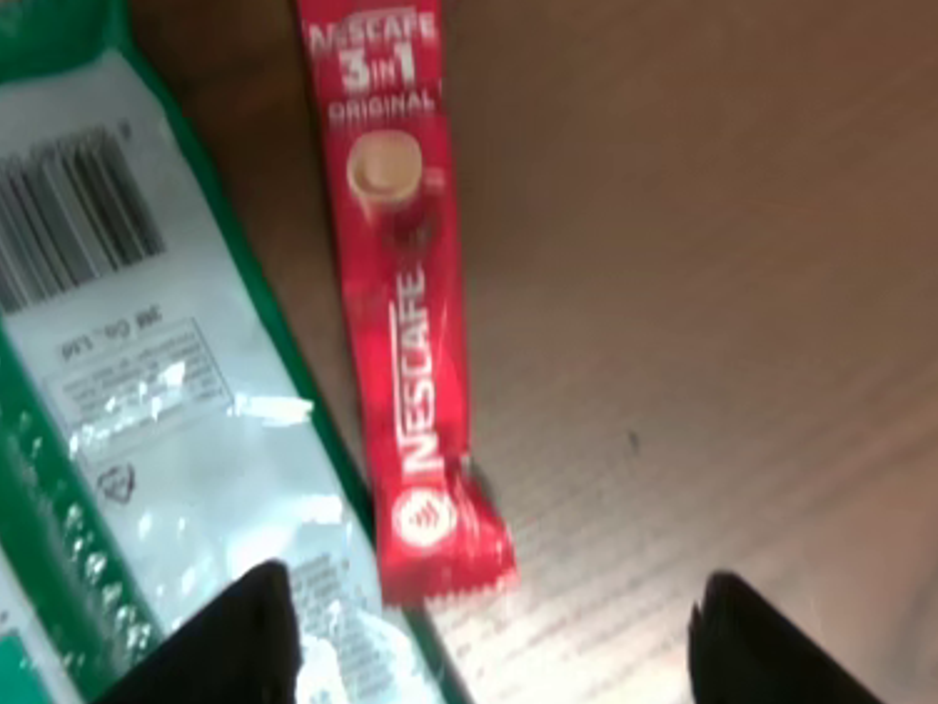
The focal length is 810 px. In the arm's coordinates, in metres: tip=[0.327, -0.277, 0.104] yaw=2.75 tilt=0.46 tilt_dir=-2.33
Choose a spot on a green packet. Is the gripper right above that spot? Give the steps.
Green packet: at (21, 443)
Going straight down, the gripper lands at: (429, 457)
Error right in the picture: about -0.088 m
Error up in the picture: about 0.006 m
Picture right, in the arm's axes = (cos(yaw), sin(yaw)) = (cos(2.75), sin(2.75)) = (-0.924, 0.382)
Picture up, in the arm's axes = (-sin(yaw), cos(yaw)) = (-0.382, -0.924)
Move = error right * picture right + error up * picture up = -0.088 * (-0.924, 0.382) + 0.006 * (-0.382, -0.924) = (0.079, -0.039) m
Target = tip + move = (0.327, -0.277) + (0.079, -0.039) = (0.406, -0.316) m
Distance to move = sqrt(0.079^2 + (-0.039)^2) = 0.088 m
Lined up (within 0.02 m)? 0.088 >= 0.02, so no
